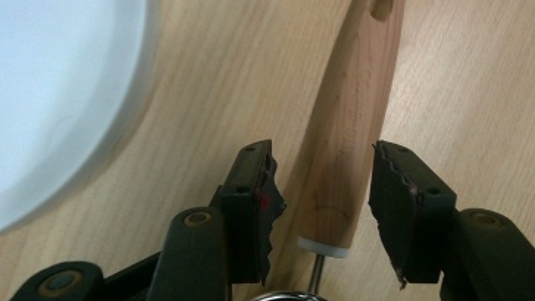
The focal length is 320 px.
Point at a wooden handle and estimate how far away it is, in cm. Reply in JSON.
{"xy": [353, 94], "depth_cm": 12.3}
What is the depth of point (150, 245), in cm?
13.8
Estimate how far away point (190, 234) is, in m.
0.066
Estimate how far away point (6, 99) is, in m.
0.123
